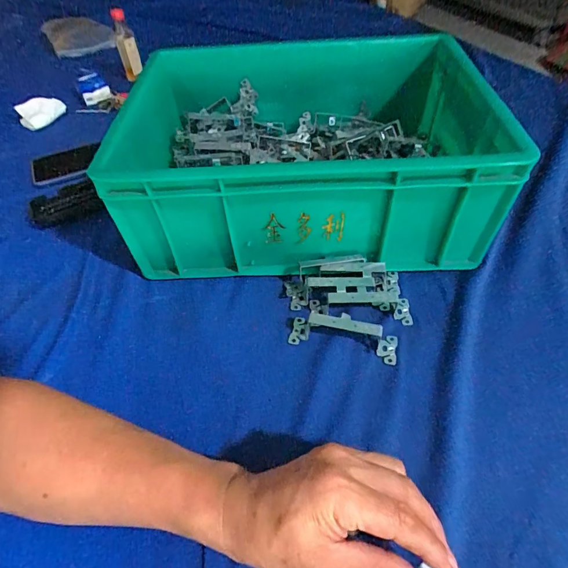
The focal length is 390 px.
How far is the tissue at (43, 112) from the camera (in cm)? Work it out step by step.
Endpoints: (19, 122), (64, 103)
Real size ≈ 8.6 cm
Size in the image = sqrt((64 - 19)^2 + (122 - 103)^2) = 49 px
Depth = focal length * real size / size in the image = 390 * 8.6 / 49 = 68.4 cm
